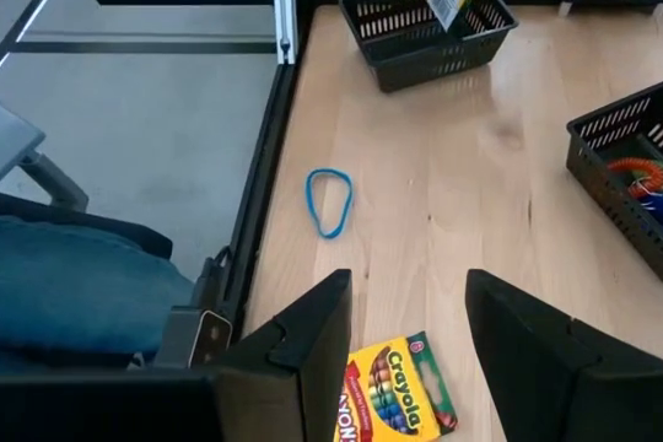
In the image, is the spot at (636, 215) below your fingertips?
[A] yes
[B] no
B
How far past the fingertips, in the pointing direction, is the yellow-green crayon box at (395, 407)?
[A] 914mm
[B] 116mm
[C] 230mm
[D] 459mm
B
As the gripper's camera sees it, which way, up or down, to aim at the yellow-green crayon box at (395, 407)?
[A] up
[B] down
B
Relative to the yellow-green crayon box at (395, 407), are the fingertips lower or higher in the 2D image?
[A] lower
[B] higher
B
